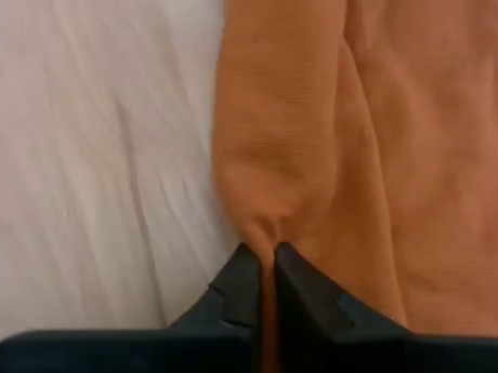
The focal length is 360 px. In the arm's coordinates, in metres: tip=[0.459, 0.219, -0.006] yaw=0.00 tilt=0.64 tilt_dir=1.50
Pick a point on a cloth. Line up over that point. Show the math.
Cloth: pixel (396, 138)
Where the gripper would land: (268, 257)
Error right in the picture ≈ 0.047 m
Error up in the picture ≈ 0.042 m
Picture right, in the arm's axes = (cos(yaw), sin(yaw)) = (cos(0.00), sin(0.00)) = (1.000, 0.000)
Picture up, in the arm's axes = (-sin(yaw), cos(yaw)) = (0.000, 1.000)
Move = error right × picture right + error up × picture up = 0.047 × (1.000, 0.000) + 0.042 × (0.000, 1.000) = (0.047, 0.042) m
Goal = tip + move = (0.459, 0.219) + (0.047, 0.042) = (0.506, 0.261) m
Length of the move = √(0.047² + 0.042²) = 0.063 m
Lined up before the move (within 0.02 m)? 0.063 ≥ 0.02, so no
